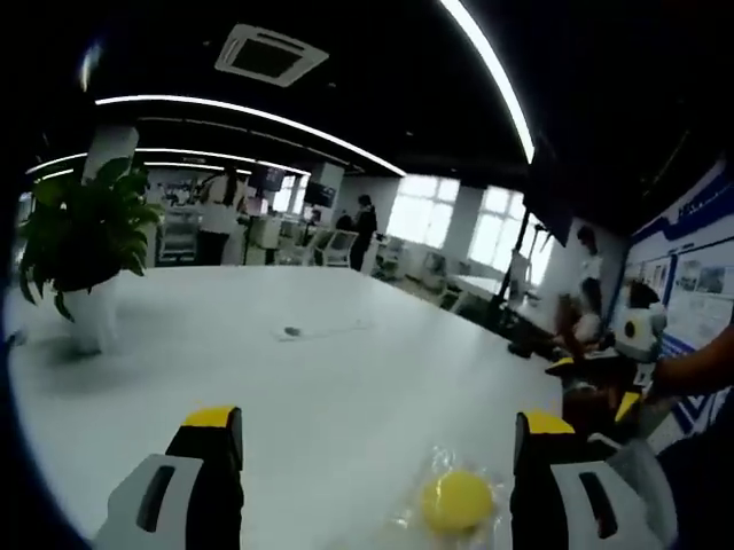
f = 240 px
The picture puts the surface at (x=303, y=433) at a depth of 0.27 metres.
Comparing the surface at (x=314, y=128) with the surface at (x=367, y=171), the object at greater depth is the surface at (x=367, y=171).
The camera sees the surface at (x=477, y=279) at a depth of 2.67 metres.
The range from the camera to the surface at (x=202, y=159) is 3.83 metres.
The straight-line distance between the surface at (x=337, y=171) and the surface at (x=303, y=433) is 6.17 metres.
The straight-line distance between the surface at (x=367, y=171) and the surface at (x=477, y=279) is 4.21 metres.
